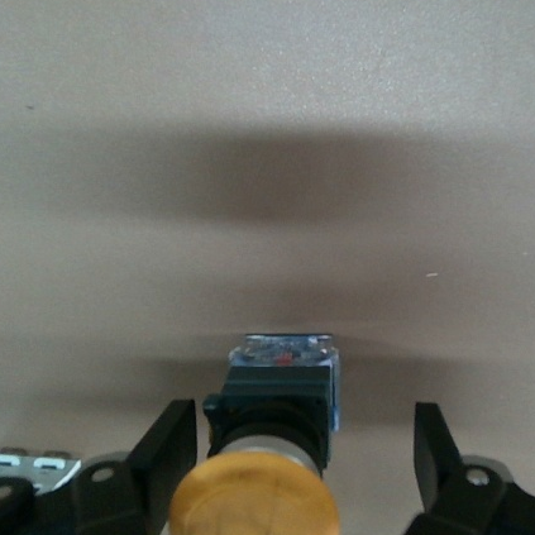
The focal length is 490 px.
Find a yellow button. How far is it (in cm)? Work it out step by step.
Pixel: (256, 516)
Endpoints: (173, 498), (333, 498)
Apparent size = 333 - 173 = 160 px
Actual size ≈ 3.5 cm
Depth = focal length × actual size / apparent size = 490 × 3.5 / 160 = 10.7 cm
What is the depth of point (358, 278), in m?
0.175
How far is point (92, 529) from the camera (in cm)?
8.9
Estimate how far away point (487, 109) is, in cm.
16.3
